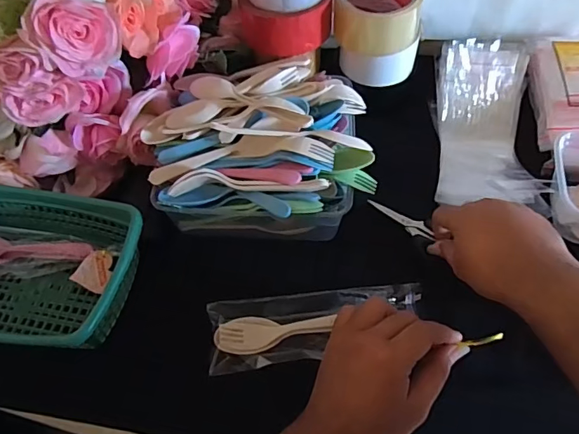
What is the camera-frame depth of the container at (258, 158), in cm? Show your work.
Edges: (145, 145), (368, 145)
Actual size across the line of sight ≈ 23.6 cm
Size in the image = 368 − 145 = 223 px
Focal length ≈ 470 px
Distance from the camera = focal length × actual size ÷ size in the image = 470 × 23.6 ÷ 223 = 49.7 cm
